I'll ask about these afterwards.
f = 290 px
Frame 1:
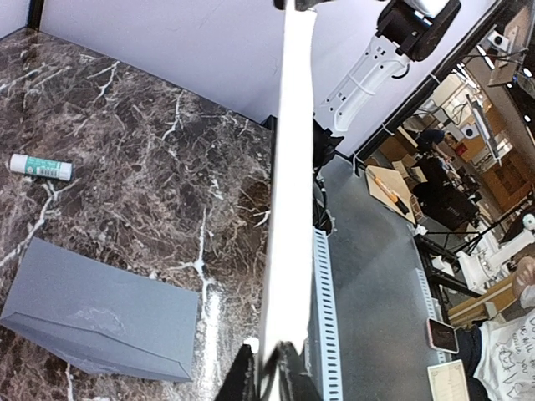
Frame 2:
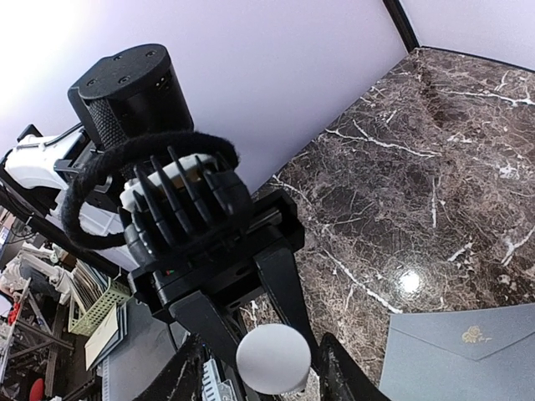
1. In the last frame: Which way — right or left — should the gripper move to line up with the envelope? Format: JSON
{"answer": "right"}
